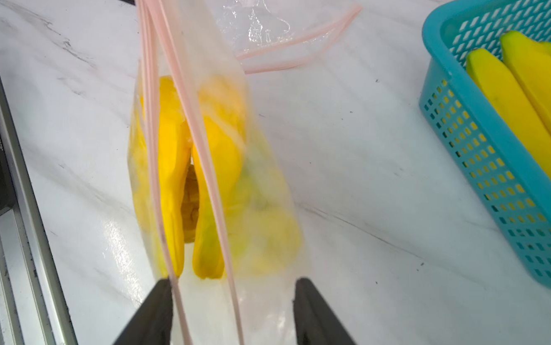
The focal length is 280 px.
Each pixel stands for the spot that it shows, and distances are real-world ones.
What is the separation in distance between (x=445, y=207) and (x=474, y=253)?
0.04 m

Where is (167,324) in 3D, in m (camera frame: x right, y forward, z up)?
(-0.035, 0.090, -0.044)

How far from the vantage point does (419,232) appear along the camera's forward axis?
0.31 m

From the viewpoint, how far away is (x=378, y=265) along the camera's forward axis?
299 mm

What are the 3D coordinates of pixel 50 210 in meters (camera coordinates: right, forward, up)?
(-0.268, 0.302, -0.042)

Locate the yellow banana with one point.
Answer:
[166,159]

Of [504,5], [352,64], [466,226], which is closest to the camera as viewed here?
[504,5]

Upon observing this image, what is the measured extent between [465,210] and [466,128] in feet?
0.27

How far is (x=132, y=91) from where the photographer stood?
1.135 ft

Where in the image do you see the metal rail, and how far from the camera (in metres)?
(18, 152), 0.321 metres

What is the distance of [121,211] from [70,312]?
0.10 m

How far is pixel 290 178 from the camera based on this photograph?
12.55 inches

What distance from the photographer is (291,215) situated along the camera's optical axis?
12.08 inches

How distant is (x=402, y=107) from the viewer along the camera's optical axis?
34.6 cm

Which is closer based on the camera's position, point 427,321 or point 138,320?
point 138,320

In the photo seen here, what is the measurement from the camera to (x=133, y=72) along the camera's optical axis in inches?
13.95

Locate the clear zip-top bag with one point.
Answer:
(262, 177)

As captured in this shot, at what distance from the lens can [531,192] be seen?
0.711ft

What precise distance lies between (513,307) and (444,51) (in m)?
0.22

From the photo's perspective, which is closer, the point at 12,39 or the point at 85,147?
the point at 85,147
